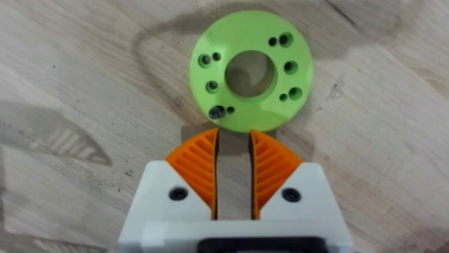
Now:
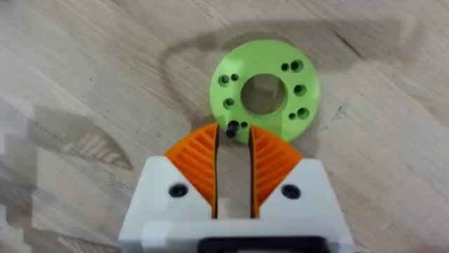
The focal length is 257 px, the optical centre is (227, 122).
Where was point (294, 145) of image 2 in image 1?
[285, 129]
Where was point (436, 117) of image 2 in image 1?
[439, 92]
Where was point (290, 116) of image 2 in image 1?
[281, 97]
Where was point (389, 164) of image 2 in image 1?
[389, 145]
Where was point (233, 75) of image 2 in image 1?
[214, 54]
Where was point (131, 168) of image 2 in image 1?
[109, 163]
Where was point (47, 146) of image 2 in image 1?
[13, 144]
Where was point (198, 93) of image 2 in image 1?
[178, 76]
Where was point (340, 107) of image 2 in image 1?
[335, 84]
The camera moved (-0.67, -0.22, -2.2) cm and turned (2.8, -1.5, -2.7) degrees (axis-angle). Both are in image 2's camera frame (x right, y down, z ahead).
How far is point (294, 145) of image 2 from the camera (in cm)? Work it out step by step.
Match in image 1: (285, 129)
Lens distortion: small
With the camera's turn undone = (285, 129) rotated by (-2.8, 1.5, 2.7) degrees = (292, 145)
Shift in x = 292 − 294 = -2 px, too small to triangulate
Estimated depth ≈ 23.7 cm
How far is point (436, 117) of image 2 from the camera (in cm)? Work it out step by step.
Match in image 1: (439, 92)
Lens distortion: small
With the camera's turn undone = (439, 92) rotated by (-2.8, 1.5, 2.7) degrees = (451, 114)
Shift in x = 451 − 436 = 15 px
Pixels from centre = 451 − 227 = 224 px
Depth = (focal length × move right − pixels from centre × move ahead) ÷ shift = (257 × (-0.67) − 224 × (-2.2)) ÷ 15 = (-172.19 − (-492.8)) ÷ 15 = 320.61 ÷ 15 = 21.4 cm
